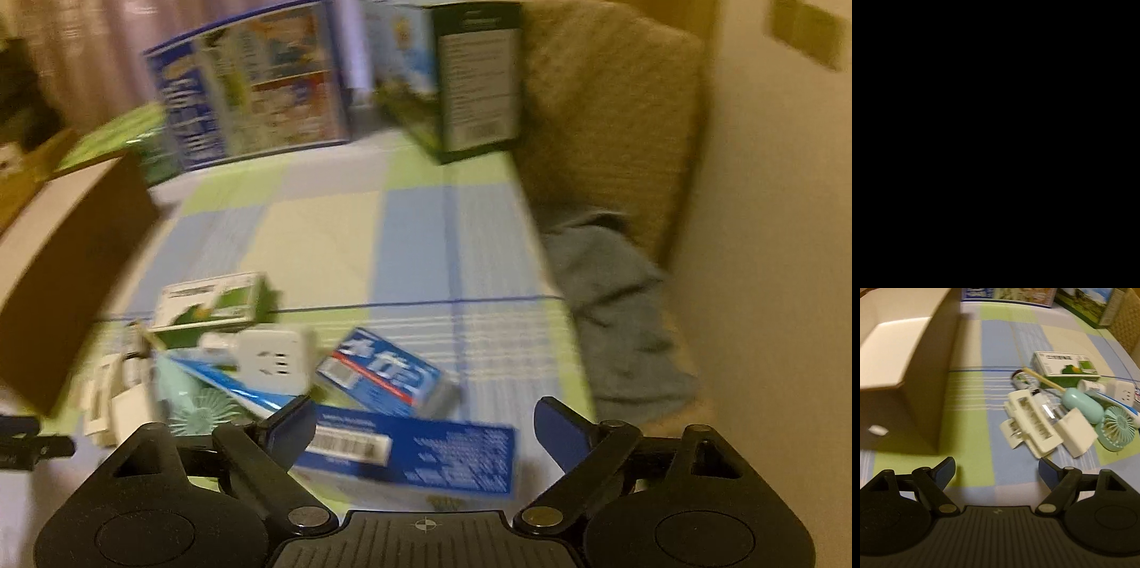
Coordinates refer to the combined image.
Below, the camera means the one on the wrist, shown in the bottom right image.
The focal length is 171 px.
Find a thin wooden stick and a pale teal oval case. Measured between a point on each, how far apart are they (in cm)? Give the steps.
Thin wooden stick: at (1044, 379), depth ≈ 24.0 cm
Pale teal oval case: at (1081, 403), depth ≈ 22.1 cm
Difference across the image ≈ 6.2 cm
Depth difference = 24.0 - 22.1 = 1.9 cm
Total distance = √(difference across the image² + depth difference²) = √(6.2² + 1.9²) = 6.5 cm
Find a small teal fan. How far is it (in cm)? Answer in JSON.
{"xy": [1118, 430], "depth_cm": 19.5}
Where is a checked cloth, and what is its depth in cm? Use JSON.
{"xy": [970, 401], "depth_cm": 23.1}
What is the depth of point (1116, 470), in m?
0.198
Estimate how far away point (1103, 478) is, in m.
0.078
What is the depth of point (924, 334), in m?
0.115
